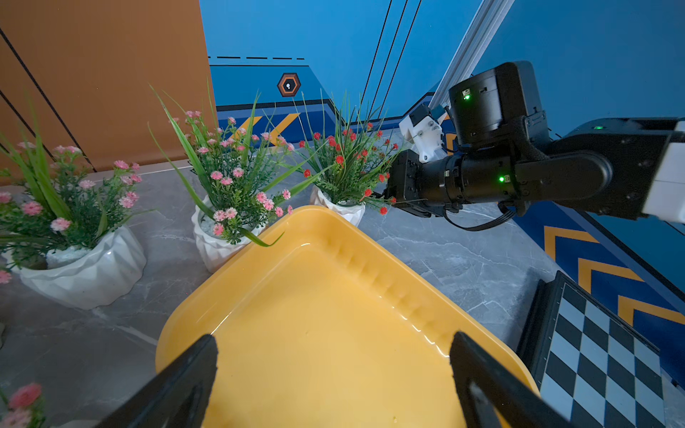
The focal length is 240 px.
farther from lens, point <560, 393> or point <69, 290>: point <560, 393>
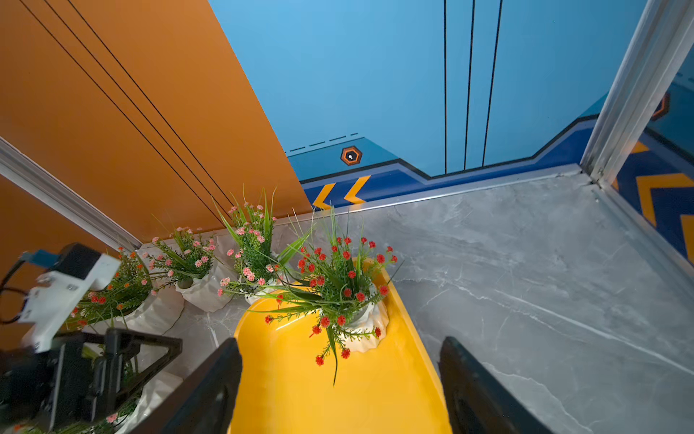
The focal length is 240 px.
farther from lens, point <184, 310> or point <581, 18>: point <184, 310>
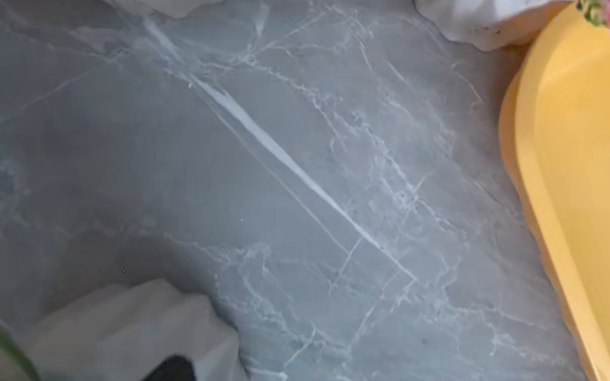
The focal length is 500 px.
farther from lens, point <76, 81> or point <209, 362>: point <76, 81>
